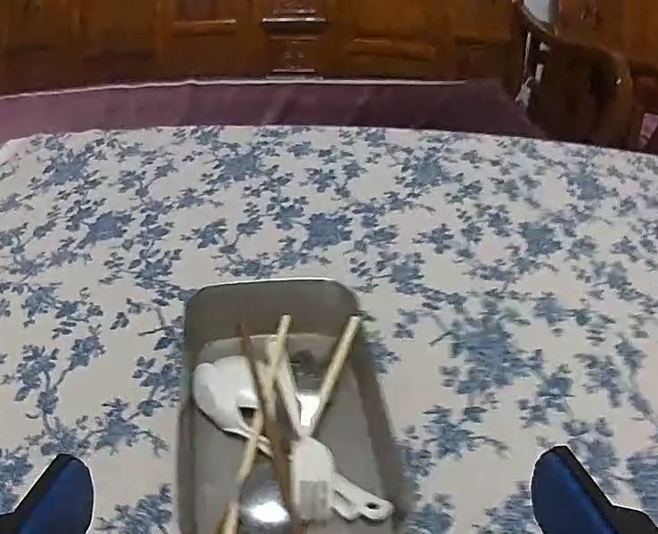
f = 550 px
depth gap the metal tray @ <272, 291> vs the metal spoon @ <266, 513> (millimetres): 110
sensor-to-white spoon @ <222, 392> distance (millimetres): 346
d(the white fork @ <315, 476>, the metal spoon @ <266, 513>) (millimetres): 38
camera-to-blue-flowered cloth @ <493, 249> distance (millimetres): 545
distance from camera to the point at <331, 112> (millimetres): 1126
distance from the white spoon @ <222, 392> to the point at <331, 112> (millimetres): 884
the white fork @ <315, 476> observed depth (millimetres): 290
the point at <466, 138> camera range (millimetres): 775
